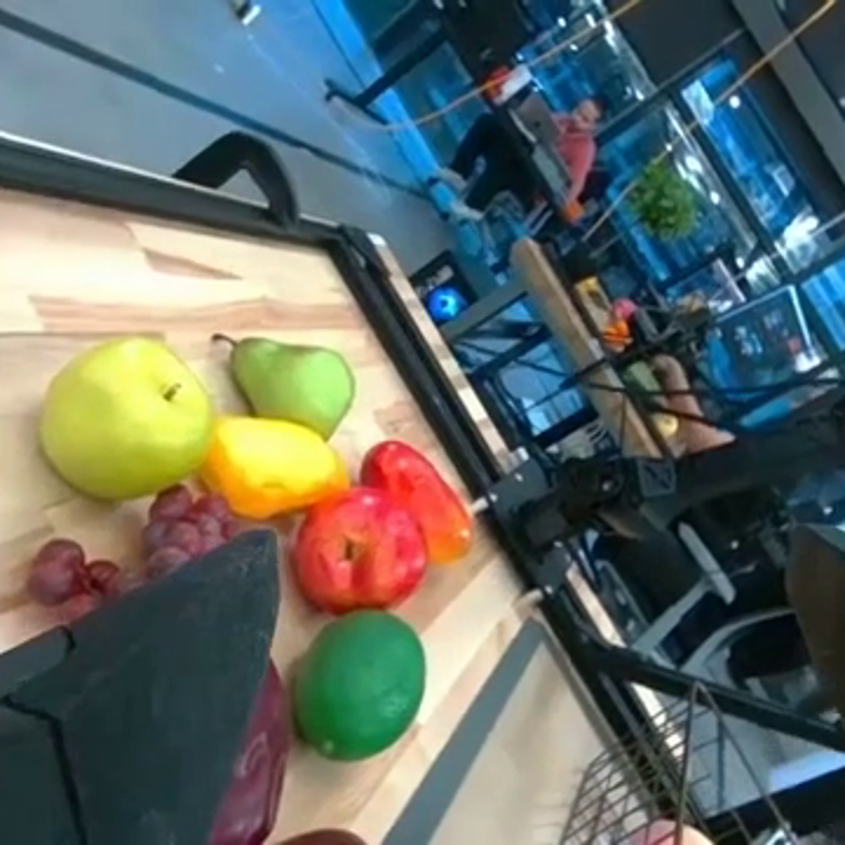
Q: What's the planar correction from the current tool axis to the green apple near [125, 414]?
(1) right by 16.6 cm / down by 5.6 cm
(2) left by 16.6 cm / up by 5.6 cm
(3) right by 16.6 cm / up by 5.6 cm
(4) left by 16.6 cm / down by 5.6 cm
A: (4) left by 16.6 cm / down by 5.6 cm
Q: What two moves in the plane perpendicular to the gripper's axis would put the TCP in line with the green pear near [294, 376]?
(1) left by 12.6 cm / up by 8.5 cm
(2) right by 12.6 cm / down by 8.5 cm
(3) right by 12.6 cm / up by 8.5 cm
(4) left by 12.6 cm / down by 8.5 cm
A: (4) left by 12.6 cm / down by 8.5 cm
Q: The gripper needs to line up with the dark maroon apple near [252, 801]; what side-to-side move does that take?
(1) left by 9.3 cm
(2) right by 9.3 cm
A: (1) left by 9.3 cm
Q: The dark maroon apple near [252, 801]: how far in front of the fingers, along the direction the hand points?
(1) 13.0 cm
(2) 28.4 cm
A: (1) 13.0 cm
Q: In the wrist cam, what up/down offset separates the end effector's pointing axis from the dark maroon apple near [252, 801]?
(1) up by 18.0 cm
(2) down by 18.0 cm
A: (2) down by 18.0 cm
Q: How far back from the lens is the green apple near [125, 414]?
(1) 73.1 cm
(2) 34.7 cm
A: (2) 34.7 cm
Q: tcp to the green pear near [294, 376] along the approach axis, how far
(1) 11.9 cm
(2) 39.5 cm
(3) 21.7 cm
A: (2) 39.5 cm
